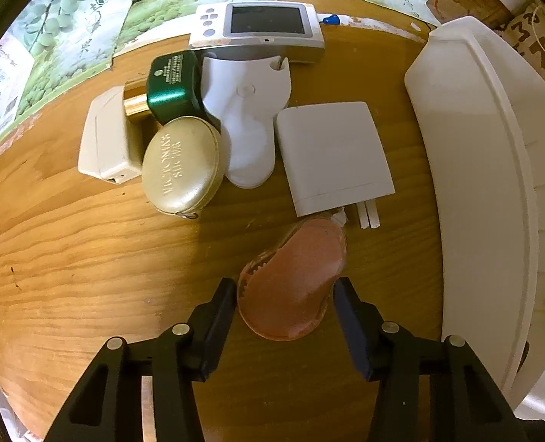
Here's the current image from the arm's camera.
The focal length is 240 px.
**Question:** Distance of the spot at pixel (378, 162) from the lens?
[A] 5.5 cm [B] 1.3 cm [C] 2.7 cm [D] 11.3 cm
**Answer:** [D]

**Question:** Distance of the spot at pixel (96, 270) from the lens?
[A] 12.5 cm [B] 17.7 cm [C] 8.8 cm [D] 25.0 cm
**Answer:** [A]

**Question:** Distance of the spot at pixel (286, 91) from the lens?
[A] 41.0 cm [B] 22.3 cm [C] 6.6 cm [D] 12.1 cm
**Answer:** [D]

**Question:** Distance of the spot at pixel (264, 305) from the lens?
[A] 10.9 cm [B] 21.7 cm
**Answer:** [A]

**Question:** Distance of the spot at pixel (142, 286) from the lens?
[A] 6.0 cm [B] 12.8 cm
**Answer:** [B]

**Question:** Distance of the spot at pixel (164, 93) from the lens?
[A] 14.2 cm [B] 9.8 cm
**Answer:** [B]

